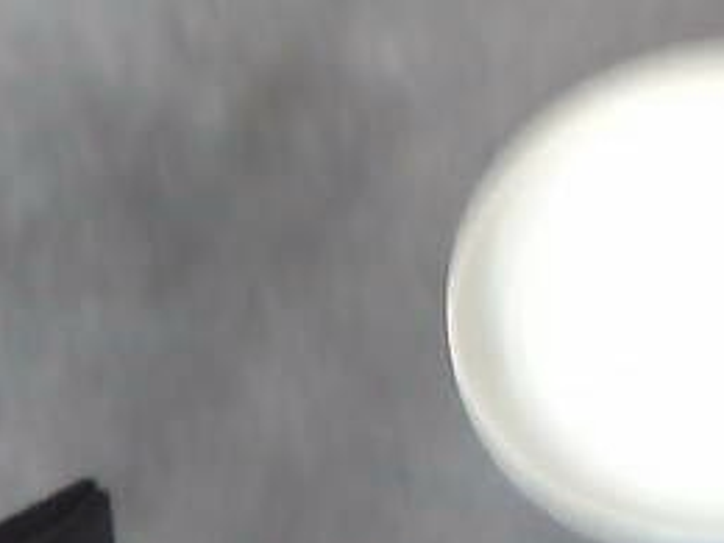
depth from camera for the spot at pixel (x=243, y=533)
0.503 m.
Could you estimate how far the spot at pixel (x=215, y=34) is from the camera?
0.648 m.
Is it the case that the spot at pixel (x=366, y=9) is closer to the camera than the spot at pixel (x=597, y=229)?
No.
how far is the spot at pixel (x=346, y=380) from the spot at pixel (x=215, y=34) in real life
0.220 m.
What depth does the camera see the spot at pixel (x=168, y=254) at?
0.587 m.
